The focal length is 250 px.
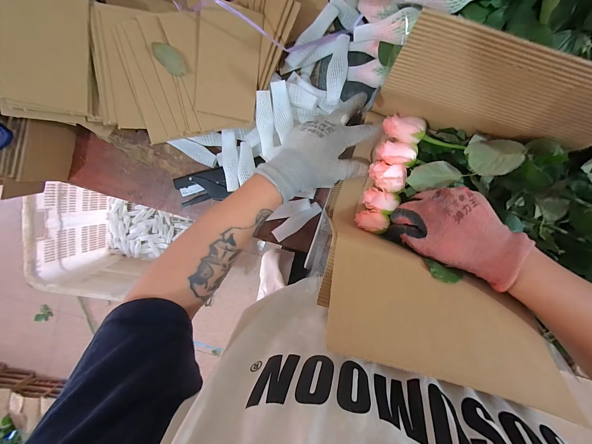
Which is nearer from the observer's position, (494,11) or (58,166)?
(494,11)

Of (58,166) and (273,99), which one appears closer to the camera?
(273,99)

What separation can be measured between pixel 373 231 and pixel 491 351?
0.16 m

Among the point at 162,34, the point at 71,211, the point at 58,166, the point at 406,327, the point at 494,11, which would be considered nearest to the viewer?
the point at 406,327

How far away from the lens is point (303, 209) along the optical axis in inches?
16.56

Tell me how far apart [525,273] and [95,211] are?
60.66 inches

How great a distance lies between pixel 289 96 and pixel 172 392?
1.196 ft

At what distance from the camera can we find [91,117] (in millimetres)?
342

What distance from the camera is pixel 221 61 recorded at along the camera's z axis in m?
0.34

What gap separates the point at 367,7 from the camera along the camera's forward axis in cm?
32.3

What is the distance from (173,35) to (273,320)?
0.36 meters

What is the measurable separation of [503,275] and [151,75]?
1.498 feet

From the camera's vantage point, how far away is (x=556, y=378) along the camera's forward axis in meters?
0.21

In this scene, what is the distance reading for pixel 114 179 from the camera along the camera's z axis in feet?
1.50

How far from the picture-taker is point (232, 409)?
0.533 feet

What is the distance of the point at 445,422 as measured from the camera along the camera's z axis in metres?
0.16

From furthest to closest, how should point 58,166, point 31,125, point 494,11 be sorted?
point 58,166 > point 31,125 > point 494,11

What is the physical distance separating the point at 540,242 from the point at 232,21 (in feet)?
1.58

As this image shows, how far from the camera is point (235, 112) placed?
0.36 meters

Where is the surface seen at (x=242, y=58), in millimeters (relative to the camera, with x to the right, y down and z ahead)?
(-73, -224, 348)

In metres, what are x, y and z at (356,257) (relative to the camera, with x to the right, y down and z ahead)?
(0.059, 0.035, 0.249)

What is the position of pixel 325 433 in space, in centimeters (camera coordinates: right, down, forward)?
(1.6, 11.8, 14.2)

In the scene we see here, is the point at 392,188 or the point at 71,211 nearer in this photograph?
the point at 392,188
